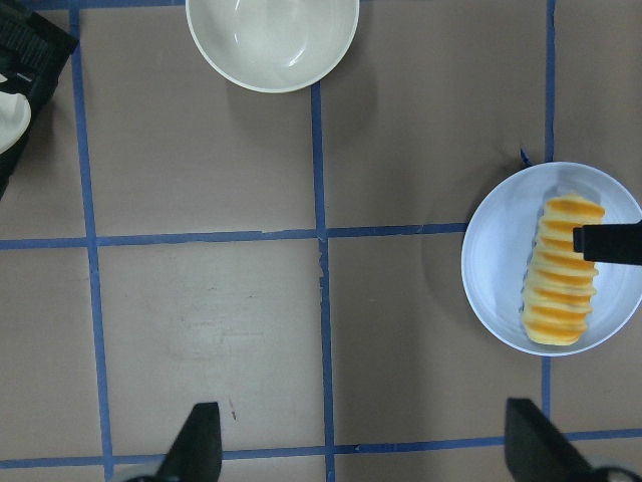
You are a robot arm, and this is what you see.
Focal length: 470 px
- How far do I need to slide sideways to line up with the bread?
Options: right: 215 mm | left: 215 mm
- right: 215 mm
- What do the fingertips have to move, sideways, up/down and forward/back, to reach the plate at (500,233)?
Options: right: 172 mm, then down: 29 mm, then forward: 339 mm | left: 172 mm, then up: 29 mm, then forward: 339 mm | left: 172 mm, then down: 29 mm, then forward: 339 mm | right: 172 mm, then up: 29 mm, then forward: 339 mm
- right: 172 mm, then up: 29 mm, then forward: 339 mm
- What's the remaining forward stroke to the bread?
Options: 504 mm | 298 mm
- 298 mm
